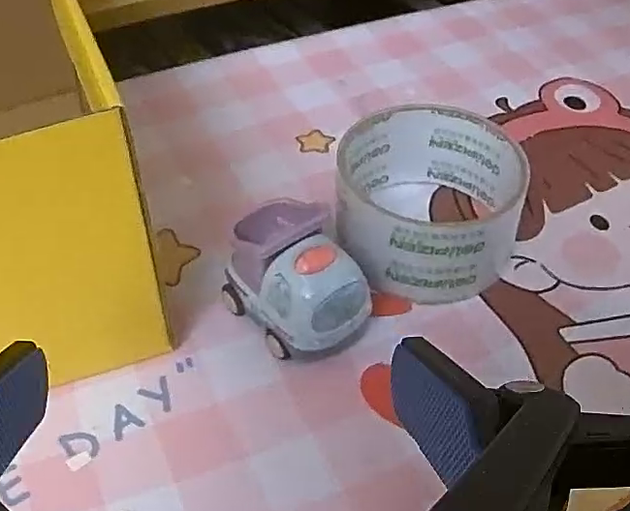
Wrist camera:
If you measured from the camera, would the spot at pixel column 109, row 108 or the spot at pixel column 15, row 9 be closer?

spot at pixel column 109, row 108

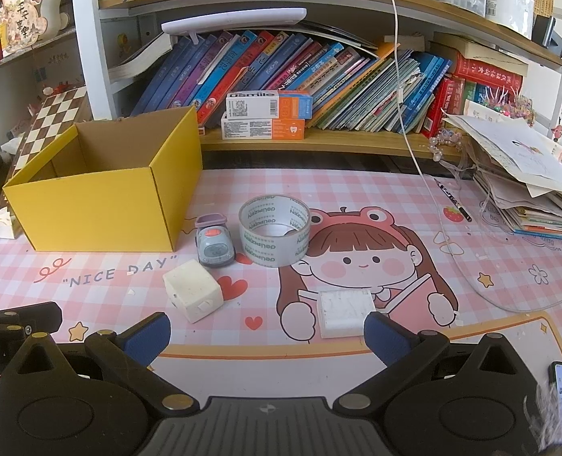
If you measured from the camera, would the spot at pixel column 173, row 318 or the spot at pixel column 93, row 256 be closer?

spot at pixel column 173, row 318

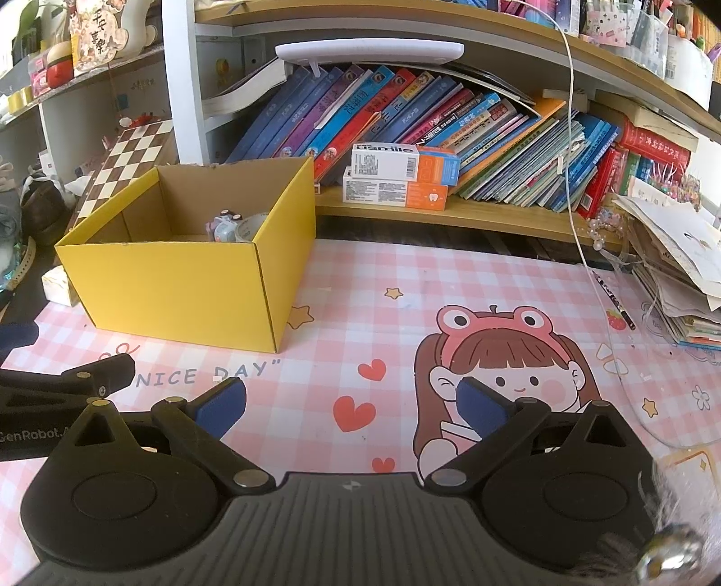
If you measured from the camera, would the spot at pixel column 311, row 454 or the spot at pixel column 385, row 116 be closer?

spot at pixel column 311, row 454

